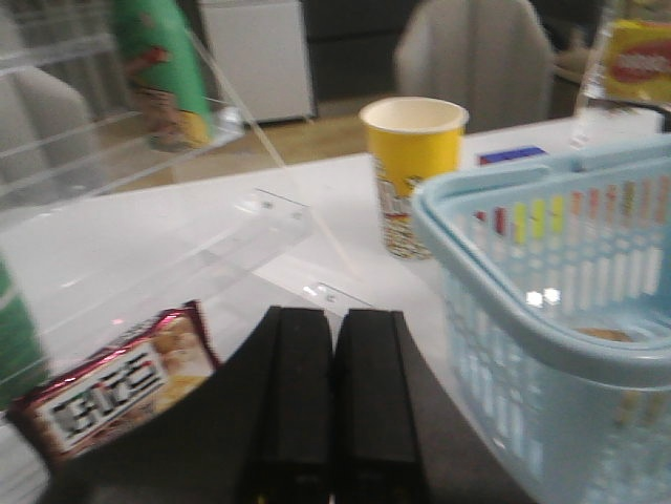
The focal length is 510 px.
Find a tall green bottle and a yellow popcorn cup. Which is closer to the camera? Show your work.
Tall green bottle: at (161, 67), depth ≈ 45.7 cm
Yellow popcorn cup: at (413, 131), depth ≈ 55.6 cm
Depths: 45.7 < 55.6
Closer to the camera: tall green bottle
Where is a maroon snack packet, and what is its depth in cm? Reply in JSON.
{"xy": [141, 373], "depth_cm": 36.8}
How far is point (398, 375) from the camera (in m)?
0.089
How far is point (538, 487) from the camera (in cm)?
36.2
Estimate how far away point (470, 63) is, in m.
1.718
